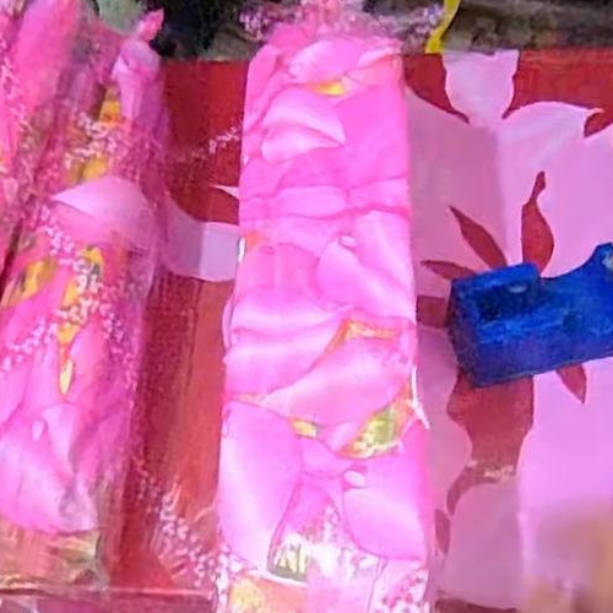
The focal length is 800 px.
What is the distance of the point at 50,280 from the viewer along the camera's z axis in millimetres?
455

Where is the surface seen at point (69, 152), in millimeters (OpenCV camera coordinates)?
(-149, -97, 508)

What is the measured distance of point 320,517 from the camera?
324mm

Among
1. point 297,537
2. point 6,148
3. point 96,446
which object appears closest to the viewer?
point 297,537

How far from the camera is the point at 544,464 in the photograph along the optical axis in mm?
436

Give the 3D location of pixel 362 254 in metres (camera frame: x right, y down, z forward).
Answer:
(0.027, -0.025, 0.383)

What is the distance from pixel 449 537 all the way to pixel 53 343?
23.4cm

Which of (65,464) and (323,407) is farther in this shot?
(65,464)

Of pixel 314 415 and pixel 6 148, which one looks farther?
pixel 6 148

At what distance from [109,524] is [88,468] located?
30 mm

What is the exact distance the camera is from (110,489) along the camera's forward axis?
413 mm

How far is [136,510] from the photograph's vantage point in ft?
1.411

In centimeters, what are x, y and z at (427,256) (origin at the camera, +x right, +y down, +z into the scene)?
(8.0, -3.3, 53.3)

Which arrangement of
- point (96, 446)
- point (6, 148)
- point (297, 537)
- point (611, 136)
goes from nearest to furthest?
1. point (297, 537)
2. point (96, 446)
3. point (6, 148)
4. point (611, 136)

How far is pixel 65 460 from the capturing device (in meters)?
0.402

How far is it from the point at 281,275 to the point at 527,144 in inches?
11.27

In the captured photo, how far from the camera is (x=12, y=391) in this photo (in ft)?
1.363

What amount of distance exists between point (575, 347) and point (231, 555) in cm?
25.0

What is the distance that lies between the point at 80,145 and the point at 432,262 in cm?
23.9

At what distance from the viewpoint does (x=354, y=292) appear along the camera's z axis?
37.3 centimetres

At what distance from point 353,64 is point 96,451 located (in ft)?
0.810

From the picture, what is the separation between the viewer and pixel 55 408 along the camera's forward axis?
0.413m

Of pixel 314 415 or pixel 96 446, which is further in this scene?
pixel 96 446
